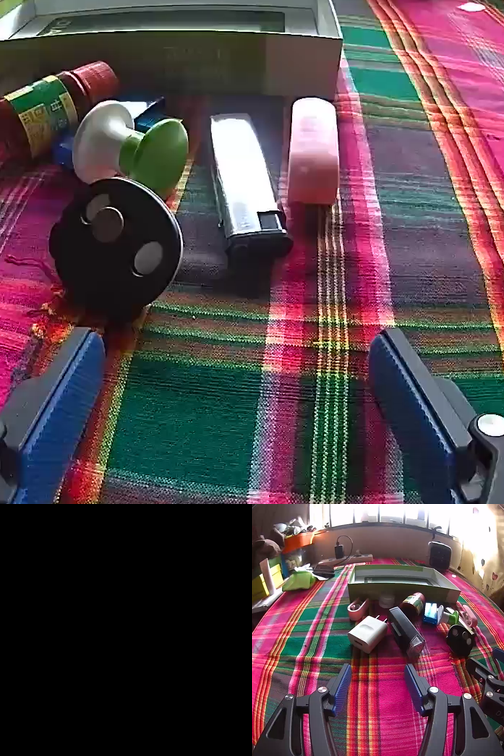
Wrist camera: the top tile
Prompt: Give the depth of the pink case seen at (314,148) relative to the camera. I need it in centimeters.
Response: 15.4 centimeters

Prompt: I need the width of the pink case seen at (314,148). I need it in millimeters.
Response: 18 millimeters

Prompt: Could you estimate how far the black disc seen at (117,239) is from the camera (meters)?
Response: 0.130 meters

